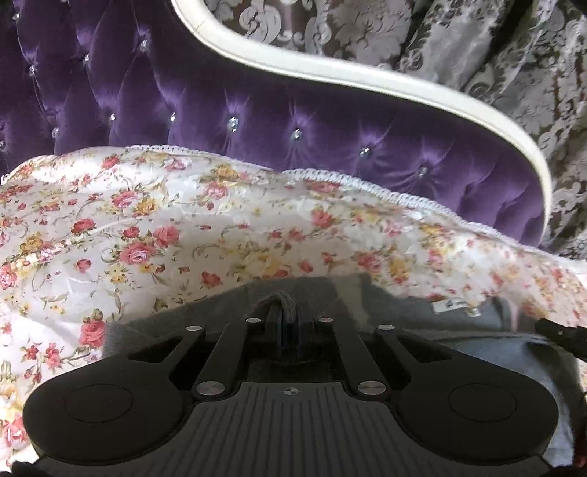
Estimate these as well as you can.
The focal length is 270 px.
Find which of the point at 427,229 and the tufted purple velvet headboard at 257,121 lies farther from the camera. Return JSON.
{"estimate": "tufted purple velvet headboard at 257,121"}

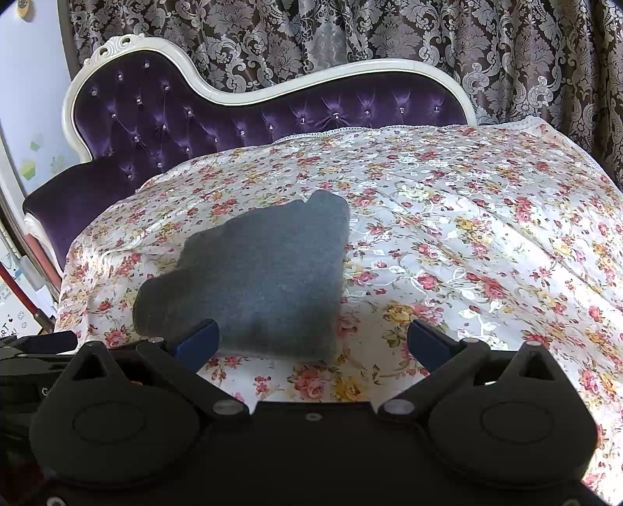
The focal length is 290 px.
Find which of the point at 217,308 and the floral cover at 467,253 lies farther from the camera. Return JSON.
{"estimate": "floral cover at 467,253"}

